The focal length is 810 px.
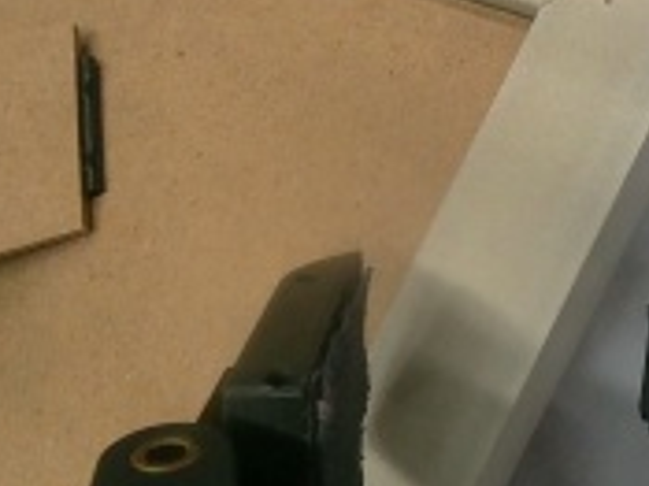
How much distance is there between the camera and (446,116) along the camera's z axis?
0.385ft

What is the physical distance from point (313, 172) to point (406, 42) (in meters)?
0.025

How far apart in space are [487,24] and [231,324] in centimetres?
6.3

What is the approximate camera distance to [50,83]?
0.170 m

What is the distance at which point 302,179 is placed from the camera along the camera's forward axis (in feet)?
0.444

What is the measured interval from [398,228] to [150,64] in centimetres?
7.5

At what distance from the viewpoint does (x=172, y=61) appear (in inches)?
6.47

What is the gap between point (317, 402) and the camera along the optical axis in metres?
0.075

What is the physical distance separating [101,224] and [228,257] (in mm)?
33

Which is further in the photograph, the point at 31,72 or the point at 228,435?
the point at 31,72

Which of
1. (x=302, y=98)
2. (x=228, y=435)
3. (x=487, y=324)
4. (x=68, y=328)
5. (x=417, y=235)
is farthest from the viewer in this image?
(x=68, y=328)

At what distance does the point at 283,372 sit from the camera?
7.5cm

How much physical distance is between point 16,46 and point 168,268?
0.059 meters

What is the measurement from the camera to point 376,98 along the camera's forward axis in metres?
0.128

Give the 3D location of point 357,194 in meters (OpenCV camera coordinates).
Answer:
(0.006, -0.007, 0.127)

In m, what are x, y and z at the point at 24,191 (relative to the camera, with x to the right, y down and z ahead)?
(-0.056, -0.010, 0.162)

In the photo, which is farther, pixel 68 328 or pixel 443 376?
pixel 68 328

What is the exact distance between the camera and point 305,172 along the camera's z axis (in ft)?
0.444

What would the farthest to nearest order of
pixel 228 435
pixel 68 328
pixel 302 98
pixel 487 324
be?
1. pixel 68 328
2. pixel 302 98
3. pixel 487 324
4. pixel 228 435

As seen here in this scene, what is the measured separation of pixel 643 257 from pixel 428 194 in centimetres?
5.3

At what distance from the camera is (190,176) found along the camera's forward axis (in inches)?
6.01

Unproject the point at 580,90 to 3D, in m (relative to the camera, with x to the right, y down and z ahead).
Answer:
(0.031, -0.018, 0.095)

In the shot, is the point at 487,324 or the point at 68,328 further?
the point at 68,328
